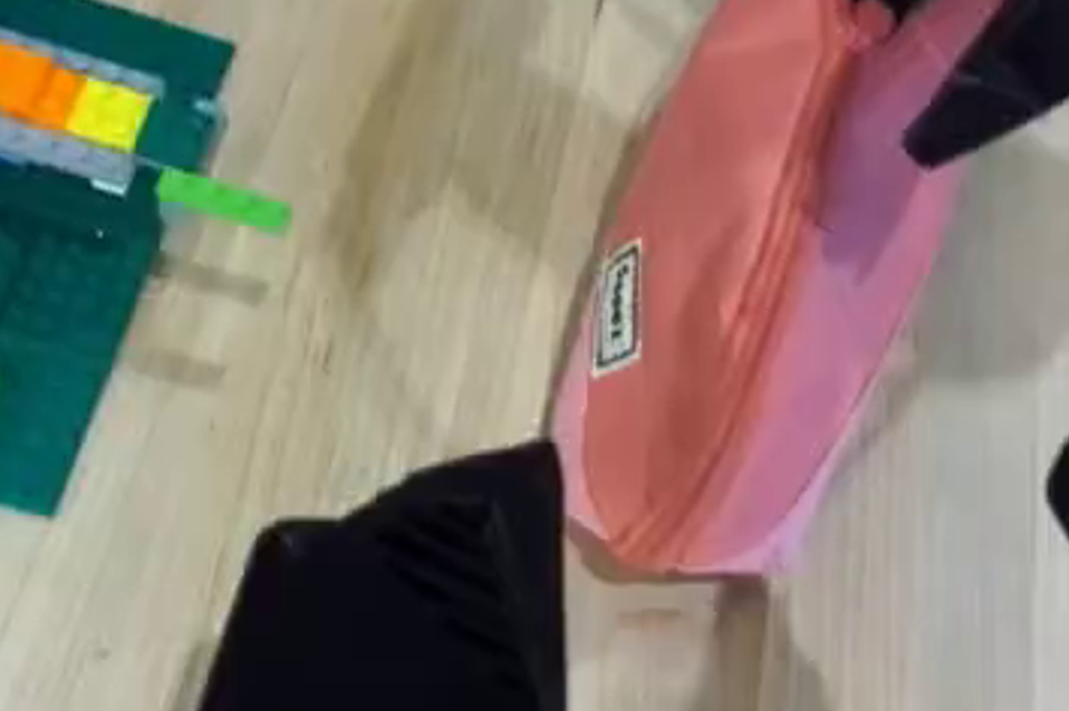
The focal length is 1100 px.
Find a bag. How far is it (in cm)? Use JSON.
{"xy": [772, 242], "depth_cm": 27.1}
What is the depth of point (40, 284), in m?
0.30
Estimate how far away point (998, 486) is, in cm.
36.7
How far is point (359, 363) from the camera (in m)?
0.32
